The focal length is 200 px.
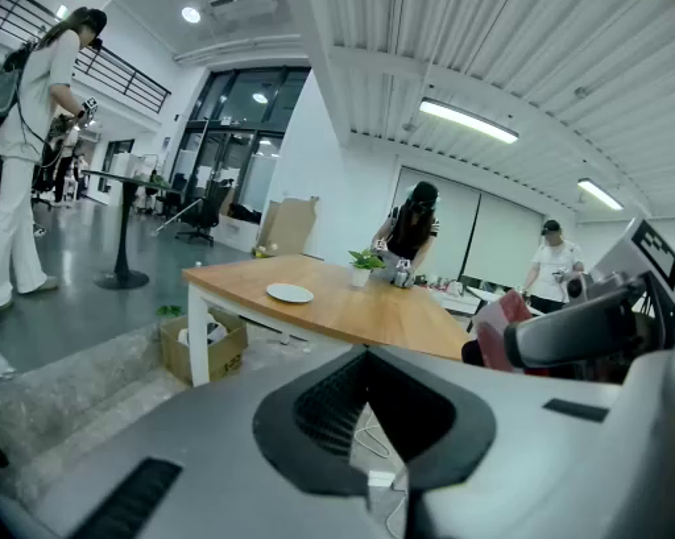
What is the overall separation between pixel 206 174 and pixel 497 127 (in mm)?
5929

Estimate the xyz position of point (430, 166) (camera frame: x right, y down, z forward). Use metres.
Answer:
(1.718, -1.922, 3.153)

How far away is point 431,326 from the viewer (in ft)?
2.23

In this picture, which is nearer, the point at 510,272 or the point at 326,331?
the point at 326,331

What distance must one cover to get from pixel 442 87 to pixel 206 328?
110.87 inches

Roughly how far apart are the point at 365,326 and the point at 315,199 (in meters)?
3.36

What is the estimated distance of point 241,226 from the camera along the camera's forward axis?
362.9cm

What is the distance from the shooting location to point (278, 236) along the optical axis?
3683 mm

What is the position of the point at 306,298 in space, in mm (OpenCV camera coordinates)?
(-105, 98, 678)

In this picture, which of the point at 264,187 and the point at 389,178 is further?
the point at 264,187

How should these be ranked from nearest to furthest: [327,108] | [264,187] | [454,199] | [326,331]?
[326,331]
[327,108]
[454,199]
[264,187]

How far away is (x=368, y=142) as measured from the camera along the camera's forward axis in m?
3.27

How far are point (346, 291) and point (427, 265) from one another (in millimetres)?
3231

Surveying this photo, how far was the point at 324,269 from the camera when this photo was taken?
4.070ft

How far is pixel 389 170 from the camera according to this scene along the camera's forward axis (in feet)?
10.82

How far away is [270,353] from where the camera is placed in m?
1.48

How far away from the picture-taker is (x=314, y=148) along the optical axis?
136.30 inches

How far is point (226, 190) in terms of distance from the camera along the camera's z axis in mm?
3205

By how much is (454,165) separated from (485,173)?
70.1 centimetres

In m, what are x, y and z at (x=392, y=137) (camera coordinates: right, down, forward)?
(0.952, -2.406, 3.054)

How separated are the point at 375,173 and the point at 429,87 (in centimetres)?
185.5

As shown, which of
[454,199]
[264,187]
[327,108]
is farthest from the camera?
[264,187]
